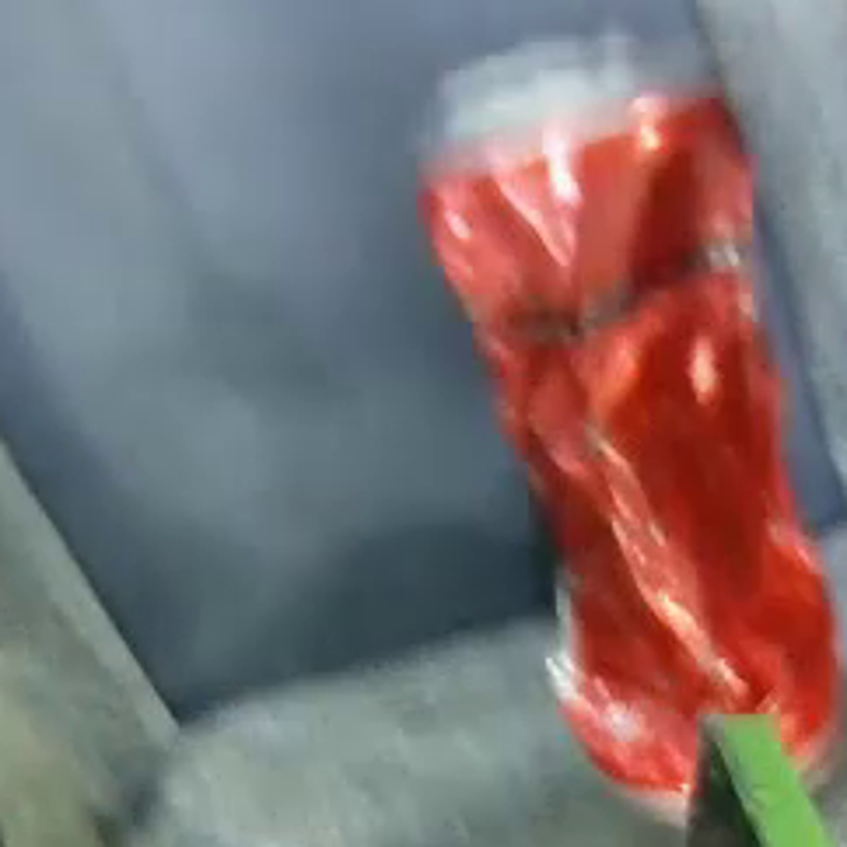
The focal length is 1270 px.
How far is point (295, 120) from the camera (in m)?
0.224
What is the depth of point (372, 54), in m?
0.218
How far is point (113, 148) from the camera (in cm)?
22.8
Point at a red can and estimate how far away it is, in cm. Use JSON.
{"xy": [635, 432], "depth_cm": 20.9}
